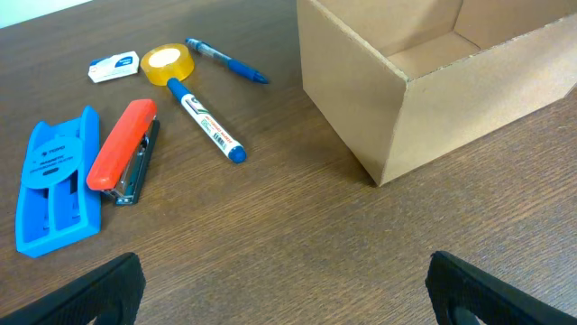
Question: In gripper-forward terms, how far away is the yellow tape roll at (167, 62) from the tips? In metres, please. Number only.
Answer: 0.266

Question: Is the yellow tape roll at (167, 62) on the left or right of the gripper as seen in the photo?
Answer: left

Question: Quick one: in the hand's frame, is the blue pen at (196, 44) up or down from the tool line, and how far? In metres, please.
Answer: up 0.046

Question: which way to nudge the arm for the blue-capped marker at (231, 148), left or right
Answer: left

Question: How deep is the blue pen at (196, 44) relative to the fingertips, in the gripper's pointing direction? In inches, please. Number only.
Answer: 12.2

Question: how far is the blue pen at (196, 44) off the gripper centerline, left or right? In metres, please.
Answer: left 0.112

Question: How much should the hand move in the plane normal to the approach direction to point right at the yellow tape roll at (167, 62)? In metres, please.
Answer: left 0.134; up 0.030

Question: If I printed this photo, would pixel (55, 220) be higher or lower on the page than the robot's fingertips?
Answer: higher

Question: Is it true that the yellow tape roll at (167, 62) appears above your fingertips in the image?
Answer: yep

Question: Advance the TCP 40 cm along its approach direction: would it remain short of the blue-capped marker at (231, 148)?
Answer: nope

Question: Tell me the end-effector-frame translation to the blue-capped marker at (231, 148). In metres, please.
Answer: left 0.048; down 0.026; forward 0.158

